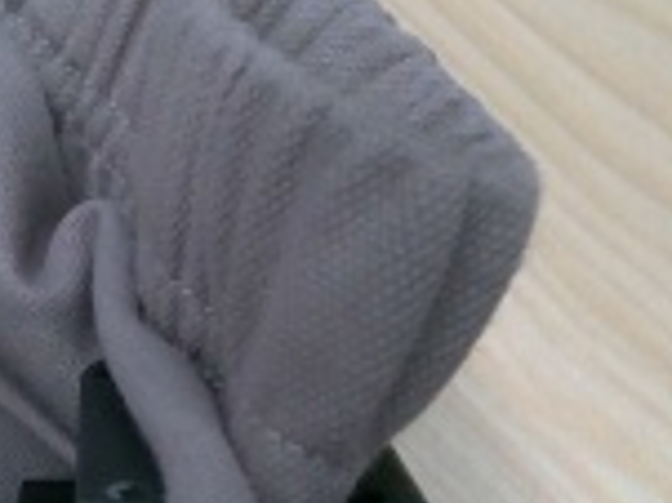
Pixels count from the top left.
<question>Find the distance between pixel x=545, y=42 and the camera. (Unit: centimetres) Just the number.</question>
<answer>20.5</answer>
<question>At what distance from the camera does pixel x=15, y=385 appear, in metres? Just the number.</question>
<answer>0.123</answer>
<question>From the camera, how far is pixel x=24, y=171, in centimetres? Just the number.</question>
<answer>12.0</answer>
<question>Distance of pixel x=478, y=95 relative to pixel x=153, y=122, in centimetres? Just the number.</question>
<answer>9.9</answer>
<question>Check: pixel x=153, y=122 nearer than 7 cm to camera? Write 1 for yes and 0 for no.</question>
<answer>0</answer>
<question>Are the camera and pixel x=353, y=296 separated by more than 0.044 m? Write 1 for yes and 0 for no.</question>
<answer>1</answer>
